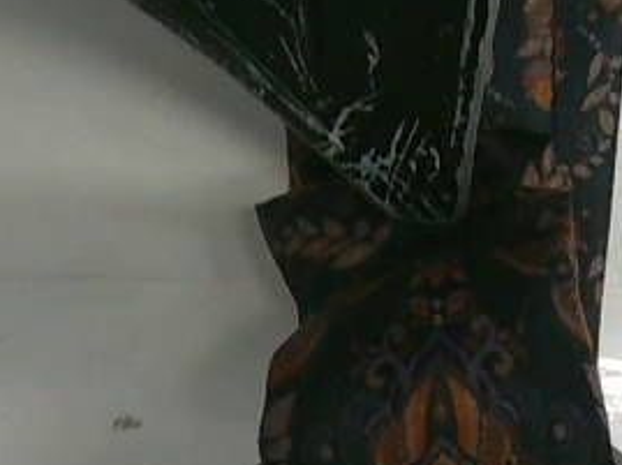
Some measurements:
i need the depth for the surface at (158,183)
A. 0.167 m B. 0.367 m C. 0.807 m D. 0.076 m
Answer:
A
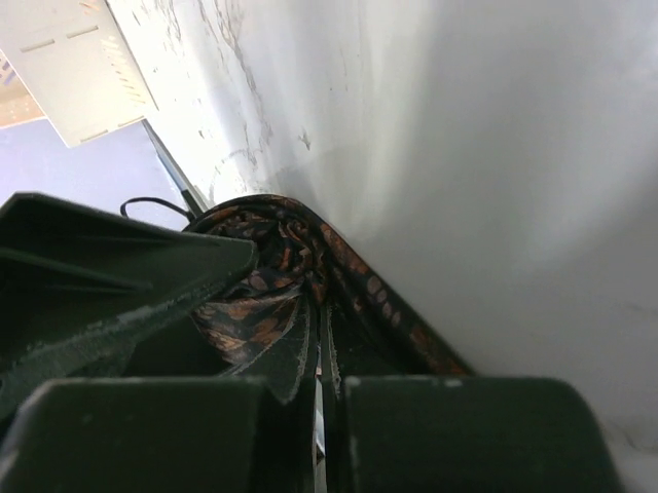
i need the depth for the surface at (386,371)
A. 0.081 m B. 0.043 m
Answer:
A
